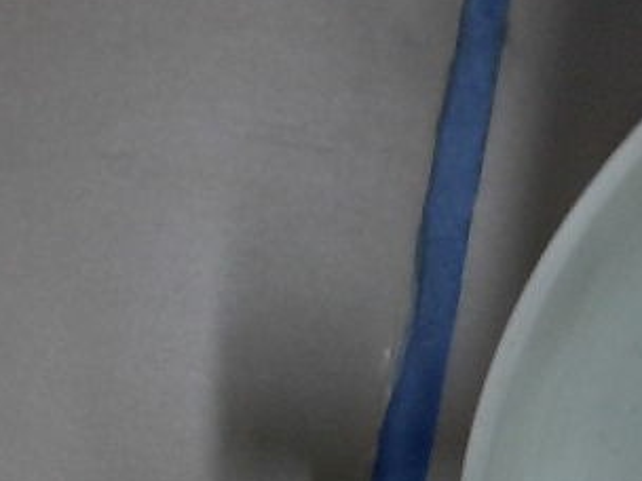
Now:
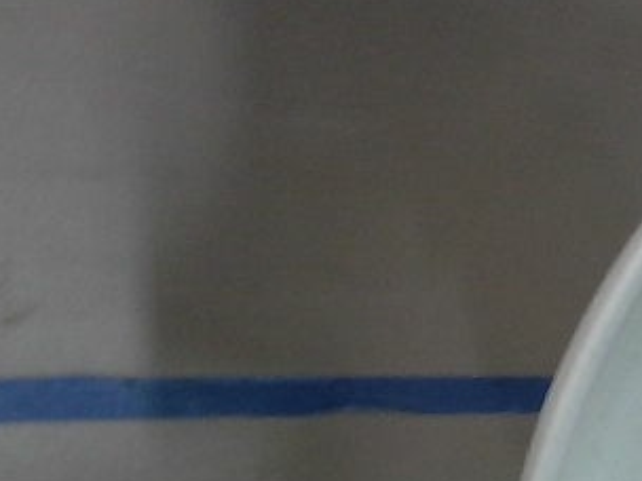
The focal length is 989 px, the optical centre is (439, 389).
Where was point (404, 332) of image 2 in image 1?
out of view
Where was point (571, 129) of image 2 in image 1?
out of view
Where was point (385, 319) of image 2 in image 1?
out of view
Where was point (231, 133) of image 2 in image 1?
out of view
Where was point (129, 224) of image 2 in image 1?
out of view
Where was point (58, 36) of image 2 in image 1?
out of view
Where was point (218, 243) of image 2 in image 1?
out of view
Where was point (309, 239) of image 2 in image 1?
out of view
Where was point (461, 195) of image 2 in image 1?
out of view
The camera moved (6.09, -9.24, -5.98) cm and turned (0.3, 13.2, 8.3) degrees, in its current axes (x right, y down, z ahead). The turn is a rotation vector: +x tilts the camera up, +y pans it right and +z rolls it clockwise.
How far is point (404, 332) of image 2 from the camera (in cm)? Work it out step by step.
Match in image 1: out of view, so can't triangulate
Estimated depth ≈ 23.7 cm
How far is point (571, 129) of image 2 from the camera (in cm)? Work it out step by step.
Match in image 1: out of view, so can't triangulate
Estimated depth ≈ 23.5 cm
